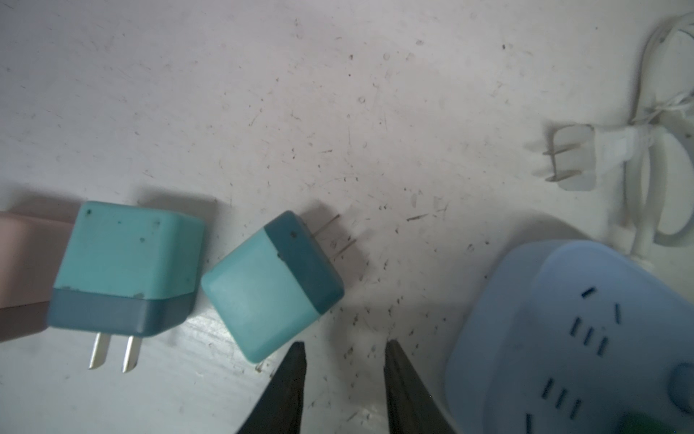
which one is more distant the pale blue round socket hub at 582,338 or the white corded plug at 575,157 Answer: The white corded plug.
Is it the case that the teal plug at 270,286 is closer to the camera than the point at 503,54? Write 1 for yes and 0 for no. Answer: 1
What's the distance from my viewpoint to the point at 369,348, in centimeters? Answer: Approximately 11.9 centimeters.
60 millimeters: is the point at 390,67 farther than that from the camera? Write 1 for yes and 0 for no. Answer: 1
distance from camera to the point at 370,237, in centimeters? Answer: Approximately 12.5 centimeters.
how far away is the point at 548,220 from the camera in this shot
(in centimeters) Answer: Approximately 13.2 centimeters.
